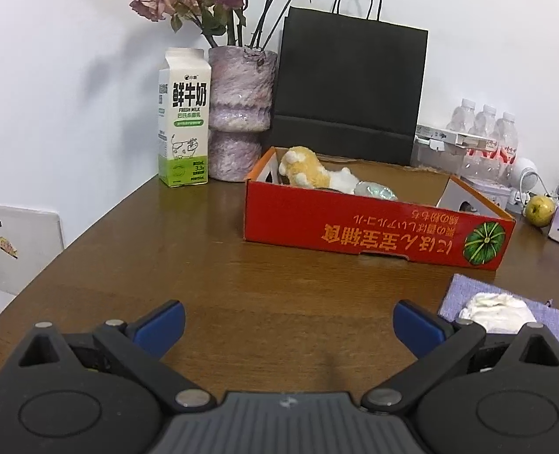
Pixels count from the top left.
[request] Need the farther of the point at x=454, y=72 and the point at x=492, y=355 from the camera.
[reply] point at x=454, y=72
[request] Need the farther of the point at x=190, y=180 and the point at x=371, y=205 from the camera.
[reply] point at x=190, y=180
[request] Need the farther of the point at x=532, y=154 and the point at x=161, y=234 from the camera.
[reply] point at x=532, y=154
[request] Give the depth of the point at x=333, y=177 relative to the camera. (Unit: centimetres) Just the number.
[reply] 48.0
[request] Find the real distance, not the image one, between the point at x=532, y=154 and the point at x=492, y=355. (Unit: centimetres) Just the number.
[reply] 83.3
